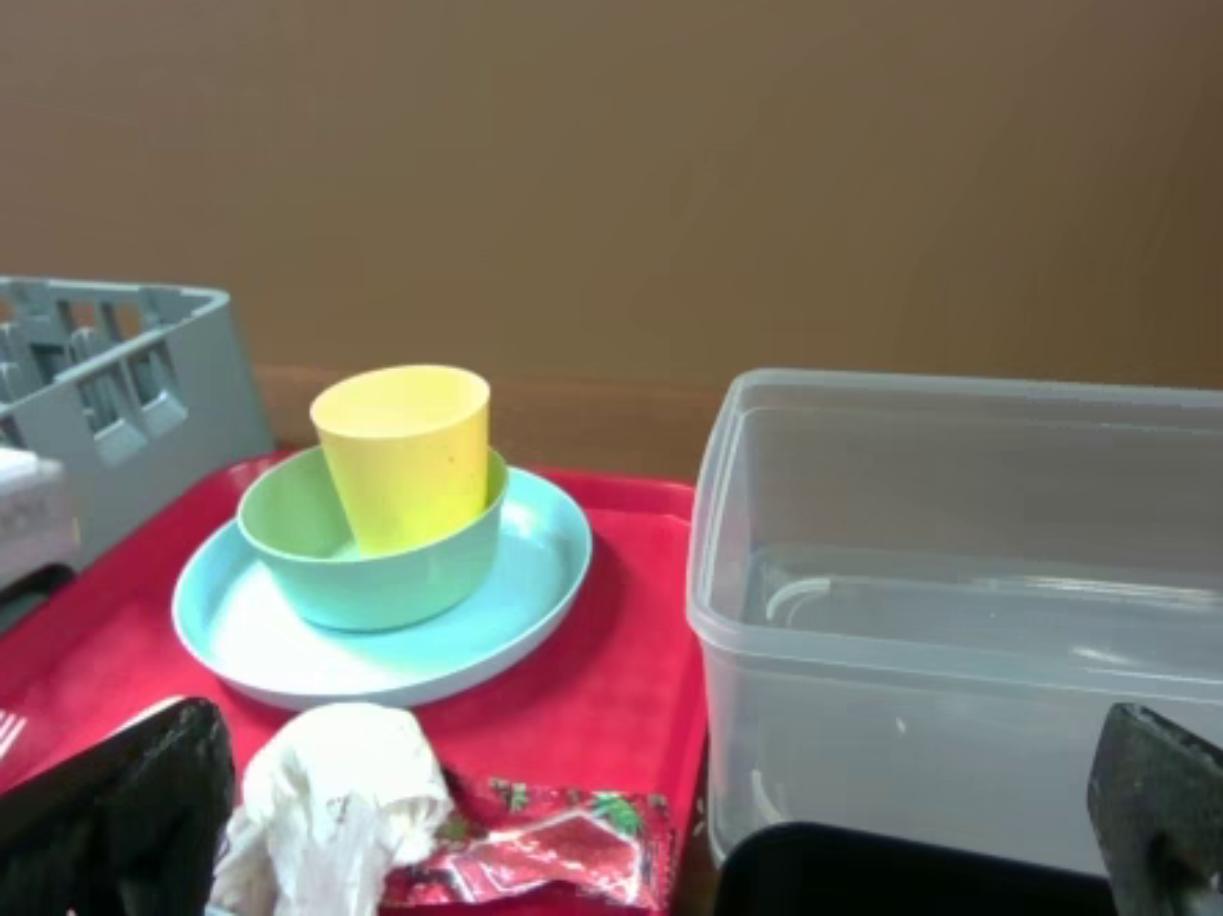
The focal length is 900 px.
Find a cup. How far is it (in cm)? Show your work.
Location: (402, 419)
Edge pixels: (389, 370), (444, 535)
Span in the image = √((444 − 389)² + (535 − 370)²) = 174 px
Physical span ≈ 8.0 cm
Distance = focal length × physical span ÷ span in the image = 900 × 8.0 ÷ 174 = 41.4 cm
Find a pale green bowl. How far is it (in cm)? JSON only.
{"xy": [358, 593], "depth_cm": 36.2}
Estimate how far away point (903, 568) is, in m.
0.41
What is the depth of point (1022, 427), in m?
0.38
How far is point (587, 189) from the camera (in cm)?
59.3
